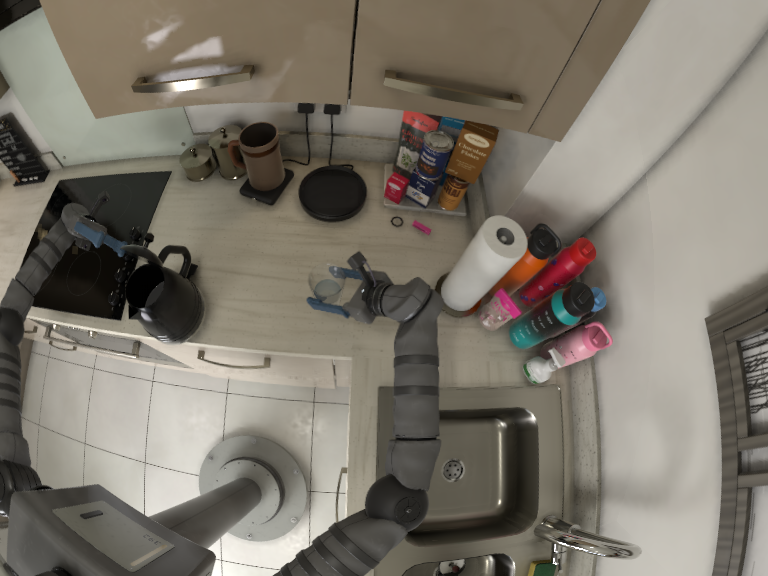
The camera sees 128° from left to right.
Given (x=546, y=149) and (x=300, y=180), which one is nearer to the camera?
(x=546, y=149)

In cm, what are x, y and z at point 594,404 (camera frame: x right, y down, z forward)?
(52.9, 29.3, 72.0)

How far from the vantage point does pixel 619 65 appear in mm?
380

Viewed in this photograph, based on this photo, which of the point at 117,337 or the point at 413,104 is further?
the point at 117,337

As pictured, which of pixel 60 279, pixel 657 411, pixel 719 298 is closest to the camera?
pixel 719 298

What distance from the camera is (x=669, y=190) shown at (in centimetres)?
52.7

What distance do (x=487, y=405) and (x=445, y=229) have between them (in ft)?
1.646

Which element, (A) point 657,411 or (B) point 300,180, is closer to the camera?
(A) point 657,411

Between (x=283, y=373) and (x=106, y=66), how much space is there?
1037 mm

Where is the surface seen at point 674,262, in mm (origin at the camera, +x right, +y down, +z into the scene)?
(589, -52, 522)

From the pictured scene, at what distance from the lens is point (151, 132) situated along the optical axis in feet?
2.840

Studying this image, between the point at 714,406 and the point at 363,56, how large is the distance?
819 mm

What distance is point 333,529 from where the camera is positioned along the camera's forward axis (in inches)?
16.26

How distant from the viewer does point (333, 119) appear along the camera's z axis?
0.903 meters

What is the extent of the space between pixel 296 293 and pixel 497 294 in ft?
1.613

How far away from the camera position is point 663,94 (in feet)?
1.319

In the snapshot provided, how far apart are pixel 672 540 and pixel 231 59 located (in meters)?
1.155

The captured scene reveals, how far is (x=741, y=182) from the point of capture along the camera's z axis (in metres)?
0.342

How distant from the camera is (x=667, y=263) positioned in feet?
1.780

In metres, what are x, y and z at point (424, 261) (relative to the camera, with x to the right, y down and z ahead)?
(0.110, -0.072, 0.926)

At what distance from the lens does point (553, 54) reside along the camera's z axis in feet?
1.239

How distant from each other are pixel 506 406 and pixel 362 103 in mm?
744

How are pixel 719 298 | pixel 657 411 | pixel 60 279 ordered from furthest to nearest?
1. pixel 60 279
2. pixel 657 411
3. pixel 719 298
